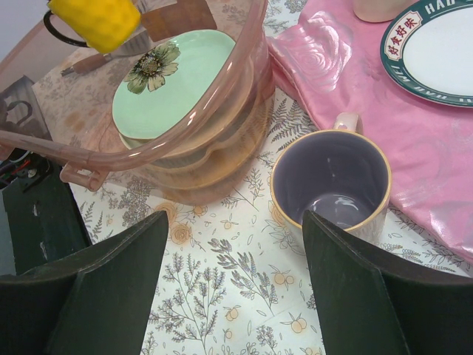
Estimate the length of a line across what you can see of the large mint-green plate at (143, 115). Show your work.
Physical size ≈ 19.7 cm
Opposite edges: (119, 131), (222, 33)
Size in pixels = √((222 - 119)² + (131 - 33)²) = 142 px
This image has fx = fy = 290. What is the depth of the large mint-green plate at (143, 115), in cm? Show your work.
Distance from the camera = focal length · physical size / size in pixels = 290 · 19.7 / 142 = 40.2 cm
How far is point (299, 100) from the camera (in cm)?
39.1
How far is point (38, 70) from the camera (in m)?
0.741
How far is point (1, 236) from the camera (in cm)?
49.5
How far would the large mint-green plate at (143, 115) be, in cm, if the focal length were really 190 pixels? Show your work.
Distance from the camera = focal length · physical size / size in pixels = 190 · 19.7 / 142 = 26.4 cm
